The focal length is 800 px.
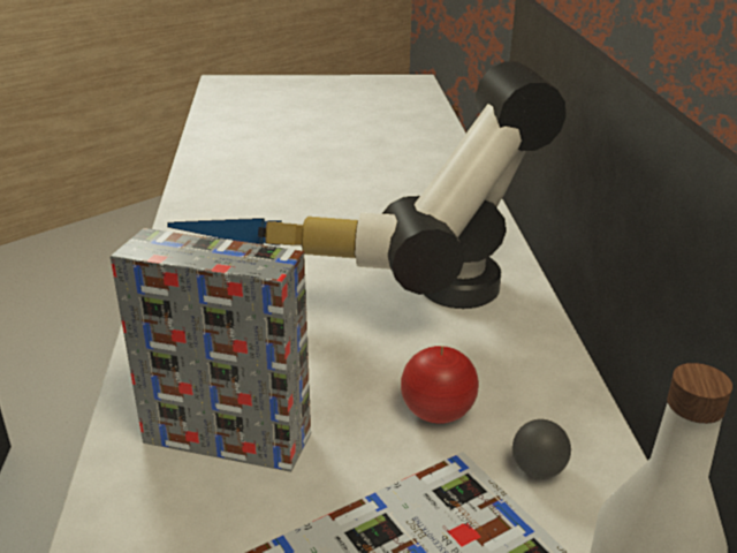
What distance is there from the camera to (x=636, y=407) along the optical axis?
1.282m

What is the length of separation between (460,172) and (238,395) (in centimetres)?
36.2

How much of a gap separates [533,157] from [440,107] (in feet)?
0.808

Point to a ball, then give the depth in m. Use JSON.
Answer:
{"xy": [541, 448], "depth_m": 0.737}

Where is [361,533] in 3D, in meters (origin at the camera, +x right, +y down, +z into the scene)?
(-0.007, 0.229, 0.710)

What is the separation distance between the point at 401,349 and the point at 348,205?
0.411 metres

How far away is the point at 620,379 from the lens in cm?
134.5

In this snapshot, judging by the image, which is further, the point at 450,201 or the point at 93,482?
the point at 450,201

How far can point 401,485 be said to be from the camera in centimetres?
76.1

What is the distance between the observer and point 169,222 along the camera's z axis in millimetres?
917

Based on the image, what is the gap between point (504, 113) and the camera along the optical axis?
0.914 m

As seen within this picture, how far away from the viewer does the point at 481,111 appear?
982 mm

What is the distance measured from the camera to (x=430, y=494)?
751 mm

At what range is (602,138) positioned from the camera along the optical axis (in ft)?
4.538

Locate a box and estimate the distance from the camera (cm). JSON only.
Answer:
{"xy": [217, 346], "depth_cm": 72.3}

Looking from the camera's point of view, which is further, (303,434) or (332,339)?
(332,339)

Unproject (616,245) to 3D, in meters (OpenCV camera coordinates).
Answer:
(0.422, -0.052, 1.339)

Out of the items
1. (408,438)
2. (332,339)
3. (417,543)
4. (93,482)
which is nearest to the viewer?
(417,543)

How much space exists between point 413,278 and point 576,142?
0.760 meters
